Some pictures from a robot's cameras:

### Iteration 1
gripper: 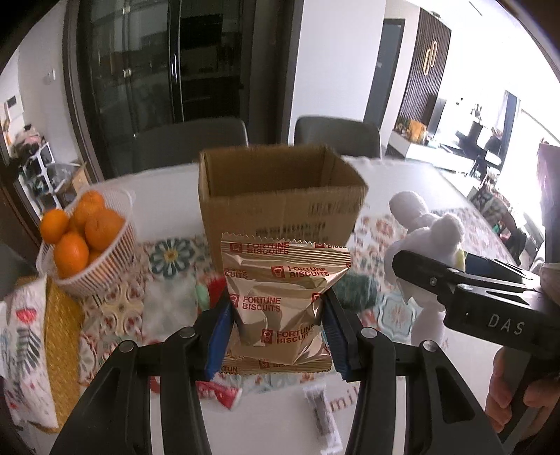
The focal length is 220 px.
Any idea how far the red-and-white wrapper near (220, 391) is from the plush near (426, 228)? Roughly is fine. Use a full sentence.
Measured in 3D, the distance from the red-and-white wrapper near (220, 391) to the plush near (426, 228) is 28 cm.
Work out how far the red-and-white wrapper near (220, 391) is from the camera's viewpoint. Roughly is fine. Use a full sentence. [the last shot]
The red-and-white wrapper near (220, 391) has a depth from the camera of 21 cm.

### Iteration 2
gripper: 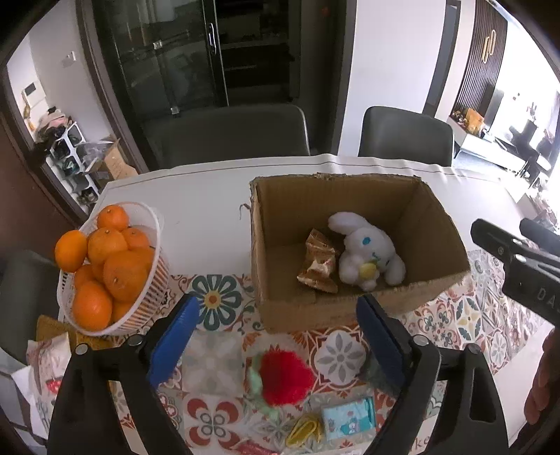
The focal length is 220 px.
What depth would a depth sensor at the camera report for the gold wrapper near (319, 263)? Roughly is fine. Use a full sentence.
Along the camera's viewing axis, the gold wrapper near (319, 263) is 30 cm out.
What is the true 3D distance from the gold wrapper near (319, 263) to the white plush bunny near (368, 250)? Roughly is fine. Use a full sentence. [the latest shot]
The distance separating the gold wrapper near (319, 263) and the white plush bunny near (368, 250) is roughly 7 cm.

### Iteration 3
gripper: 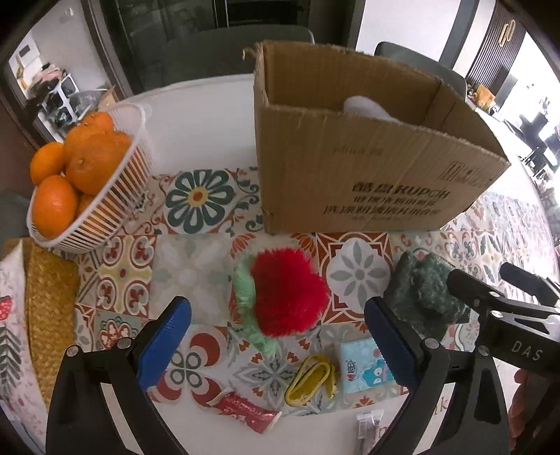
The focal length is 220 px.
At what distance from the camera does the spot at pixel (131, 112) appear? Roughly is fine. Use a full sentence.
The depth of the spot at pixel (131, 112) is 24 cm.
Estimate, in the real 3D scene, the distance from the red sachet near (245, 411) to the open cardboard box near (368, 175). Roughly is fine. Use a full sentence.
As the crow flies, the red sachet near (245, 411) to the open cardboard box near (368, 175) is 23 cm.
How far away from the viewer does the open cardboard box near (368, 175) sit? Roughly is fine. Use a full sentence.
The estimated depth of the open cardboard box near (368, 175) from the camera is 14 cm.

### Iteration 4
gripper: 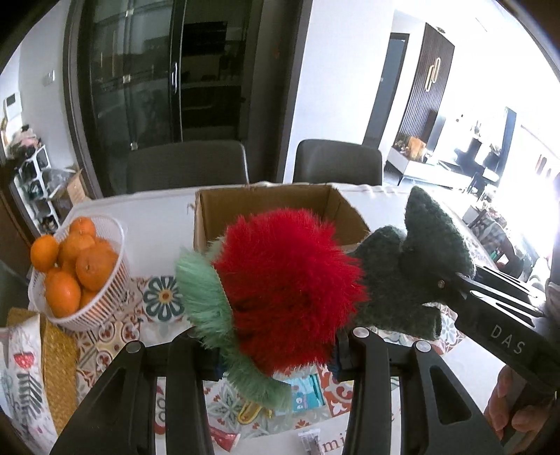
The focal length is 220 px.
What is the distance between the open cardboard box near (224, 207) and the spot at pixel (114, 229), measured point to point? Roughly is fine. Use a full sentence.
The real-world distance between the open cardboard box near (224, 207) and the spot at pixel (114, 229) is approximately 25 cm.

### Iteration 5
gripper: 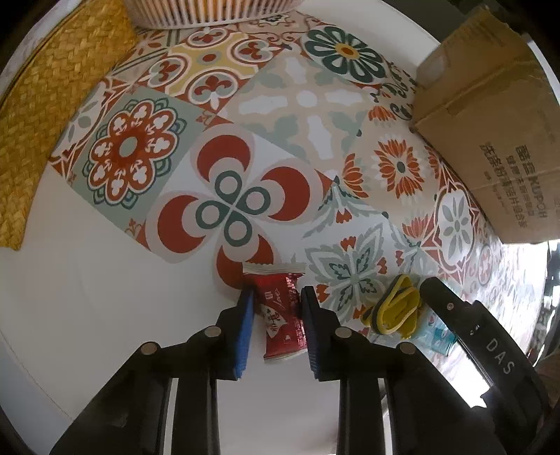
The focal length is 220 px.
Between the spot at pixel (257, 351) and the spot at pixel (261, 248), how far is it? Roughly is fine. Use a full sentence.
The spot at pixel (257, 351) lies at a distance from the spot at pixel (261, 248) of about 7 cm.
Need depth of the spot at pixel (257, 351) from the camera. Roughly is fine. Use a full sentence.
The spot at pixel (257, 351) sits 13 cm from the camera.
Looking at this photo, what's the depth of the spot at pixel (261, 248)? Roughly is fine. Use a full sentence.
The estimated depth of the spot at pixel (261, 248) from the camera is 13 cm.

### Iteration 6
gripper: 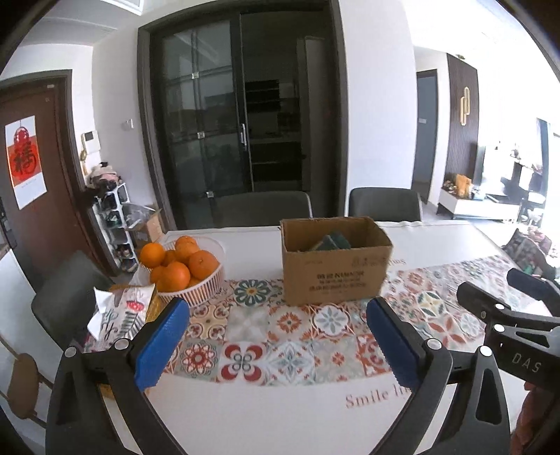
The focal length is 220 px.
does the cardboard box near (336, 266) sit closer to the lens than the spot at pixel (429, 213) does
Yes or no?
yes
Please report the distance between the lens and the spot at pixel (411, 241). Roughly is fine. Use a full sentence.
In camera coordinates, the spot at pixel (411, 241) has a depth of 68 cm.
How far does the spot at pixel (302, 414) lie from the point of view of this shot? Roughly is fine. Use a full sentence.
Seen from the camera, the spot at pixel (302, 414) lies at a depth of 27 cm.
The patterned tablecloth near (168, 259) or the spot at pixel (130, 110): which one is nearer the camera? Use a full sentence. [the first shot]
In the depth comparison of the patterned tablecloth near (168, 259) and the spot at pixel (130, 110), the closer one is the patterned tablecloth near (168, 259).
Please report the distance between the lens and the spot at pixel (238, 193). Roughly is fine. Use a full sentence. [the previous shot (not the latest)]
By my estimate, the spot at pixel (238, 193) is 13 cm from the camera.
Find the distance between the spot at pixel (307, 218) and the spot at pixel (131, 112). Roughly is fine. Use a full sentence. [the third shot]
The 3D distance between the spot at pixel (307, 218) and the spot at pixel (131, 112) comes to 32 cm.
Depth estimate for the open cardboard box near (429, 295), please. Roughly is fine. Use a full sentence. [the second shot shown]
The estimated depth of the open cardboard box near (429, 295) from the camera is 21 cm.
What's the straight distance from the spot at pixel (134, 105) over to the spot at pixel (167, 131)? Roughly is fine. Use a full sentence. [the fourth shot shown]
The spot at pixel (167, 131) lies at a distance from the spot at pixel (134, 105) of about 33 cm.
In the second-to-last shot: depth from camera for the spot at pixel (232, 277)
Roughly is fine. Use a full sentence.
From the lens, the spot at pixel (232, 277) is about 13 cm away.
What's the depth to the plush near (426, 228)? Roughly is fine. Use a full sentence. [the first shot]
The z-distance from the camera to the plush near (426, 228) is 12 cm.
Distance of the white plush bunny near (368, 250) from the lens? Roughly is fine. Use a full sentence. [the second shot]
The white plush bunny near (368, 250) is at a depth of 28 cm.
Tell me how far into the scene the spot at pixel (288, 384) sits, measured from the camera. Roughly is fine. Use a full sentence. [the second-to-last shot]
The image puts the spot at pixel (288, 384) at a depth of 13 cm.
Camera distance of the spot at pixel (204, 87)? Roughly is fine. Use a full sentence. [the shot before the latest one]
The camera is separated from the spot at pixel (204, 87) by 13 cm.
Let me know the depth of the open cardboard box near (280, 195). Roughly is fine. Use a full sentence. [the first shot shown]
By my estimate, the open cardboard box near (280, 195) is 26 cm from the camera.
